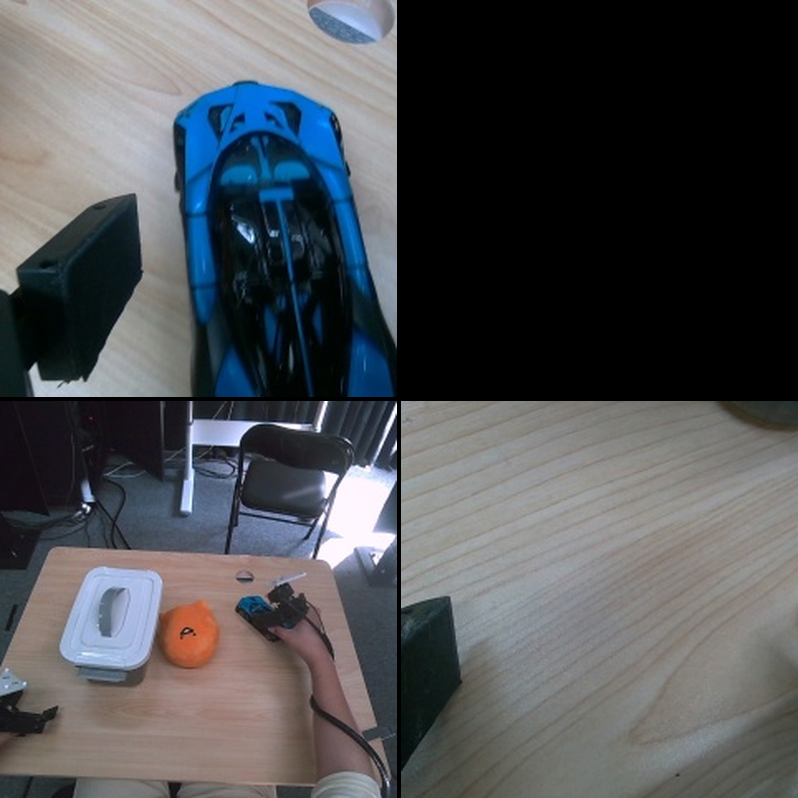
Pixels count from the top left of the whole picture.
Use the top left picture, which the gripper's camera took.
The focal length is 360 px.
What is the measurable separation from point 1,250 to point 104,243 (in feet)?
0.299

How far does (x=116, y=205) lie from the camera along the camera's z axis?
89 mm

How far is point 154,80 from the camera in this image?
0.582 feet

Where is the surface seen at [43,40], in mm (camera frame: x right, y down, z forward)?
(-76, -78, 188)

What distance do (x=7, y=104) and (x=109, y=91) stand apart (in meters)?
0.046

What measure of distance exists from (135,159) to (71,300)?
0.332 feet

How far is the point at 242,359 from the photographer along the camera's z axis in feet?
0.350

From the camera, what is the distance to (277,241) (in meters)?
0.119

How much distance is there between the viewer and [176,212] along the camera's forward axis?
153 mm

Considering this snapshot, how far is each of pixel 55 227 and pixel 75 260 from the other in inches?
3.57

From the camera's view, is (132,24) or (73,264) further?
(132,24)

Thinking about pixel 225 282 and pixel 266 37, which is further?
pixel 266 37

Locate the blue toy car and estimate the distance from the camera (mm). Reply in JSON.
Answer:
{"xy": [270, 248], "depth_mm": 118}

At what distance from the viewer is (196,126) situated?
0.460 feet

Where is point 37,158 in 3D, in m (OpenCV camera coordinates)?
(-0.069, -0.018, 0.165)

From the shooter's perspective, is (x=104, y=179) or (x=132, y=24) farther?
(x=132, y=24)

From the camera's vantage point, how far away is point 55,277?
6.6 centimetres

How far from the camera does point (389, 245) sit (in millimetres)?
143
